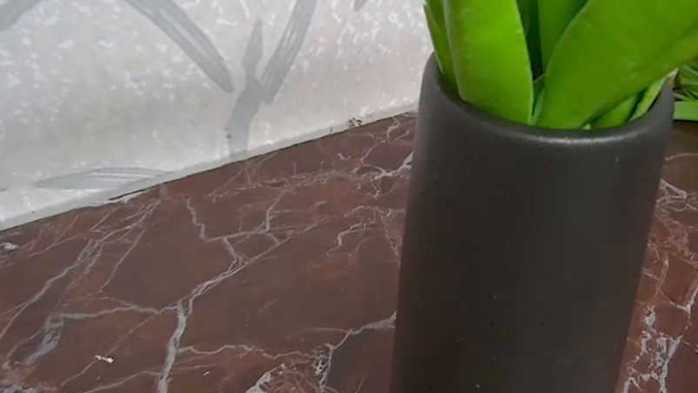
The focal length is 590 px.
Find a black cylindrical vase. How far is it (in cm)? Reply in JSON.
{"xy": [528, 222], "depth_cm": 15.8}
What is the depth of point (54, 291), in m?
0.392
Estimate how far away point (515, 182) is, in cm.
15.3
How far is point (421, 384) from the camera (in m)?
0.211
